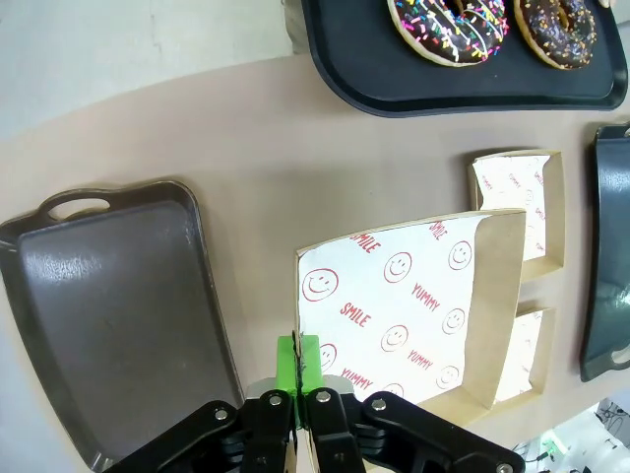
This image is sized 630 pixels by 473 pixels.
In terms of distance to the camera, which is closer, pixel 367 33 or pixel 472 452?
pixel 472 452

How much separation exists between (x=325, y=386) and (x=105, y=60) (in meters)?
0.397

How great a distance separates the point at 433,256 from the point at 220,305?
0.855 ft

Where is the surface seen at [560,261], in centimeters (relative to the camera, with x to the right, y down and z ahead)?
(32.4, 2.3, 38.0)

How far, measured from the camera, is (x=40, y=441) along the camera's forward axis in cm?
40.3

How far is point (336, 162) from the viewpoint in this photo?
0.353 m

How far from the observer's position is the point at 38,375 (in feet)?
1.166

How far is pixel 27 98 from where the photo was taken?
311 mm

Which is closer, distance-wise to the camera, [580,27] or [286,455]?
[286,455]

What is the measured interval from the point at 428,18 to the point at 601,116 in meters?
0.303

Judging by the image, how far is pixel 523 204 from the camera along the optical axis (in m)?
0.374

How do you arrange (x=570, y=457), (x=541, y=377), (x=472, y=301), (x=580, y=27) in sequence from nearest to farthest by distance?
(x=472, y=301)
(x=580, y=27)
(x=541, y=377)
(x=570, y=457)

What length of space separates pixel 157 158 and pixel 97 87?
0.116 metres

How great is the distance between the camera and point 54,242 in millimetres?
344

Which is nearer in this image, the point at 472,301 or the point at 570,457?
the point at 472,301

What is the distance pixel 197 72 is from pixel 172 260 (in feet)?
0.650

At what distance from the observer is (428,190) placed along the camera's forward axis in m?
0.366

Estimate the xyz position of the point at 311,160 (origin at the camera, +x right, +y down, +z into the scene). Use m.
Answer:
(0.003, -0.084, 0.352)

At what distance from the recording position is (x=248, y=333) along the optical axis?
38.4cm

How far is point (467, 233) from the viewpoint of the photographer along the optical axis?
184 mm

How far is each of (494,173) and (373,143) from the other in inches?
5.78

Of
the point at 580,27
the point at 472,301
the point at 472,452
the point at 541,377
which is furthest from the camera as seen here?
the point at 541,377

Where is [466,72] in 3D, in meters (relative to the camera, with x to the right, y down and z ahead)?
(0.175, -0.190, 0.340)
